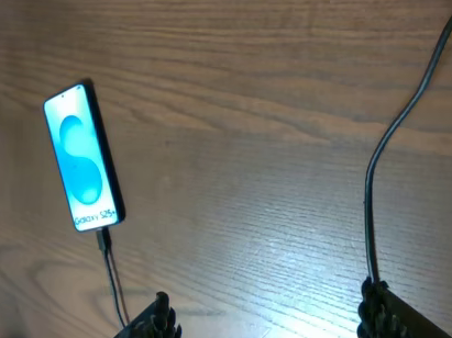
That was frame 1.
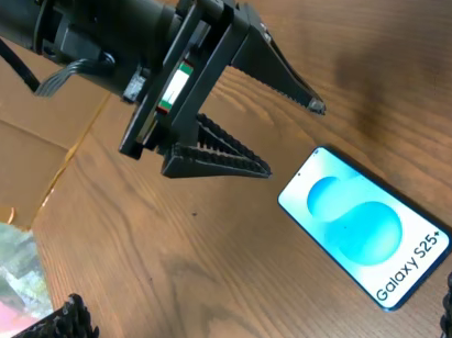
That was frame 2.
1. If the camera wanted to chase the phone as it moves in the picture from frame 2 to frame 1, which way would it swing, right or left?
left
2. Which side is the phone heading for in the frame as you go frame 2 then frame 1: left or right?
left
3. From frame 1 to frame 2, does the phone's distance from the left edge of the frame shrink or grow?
grow
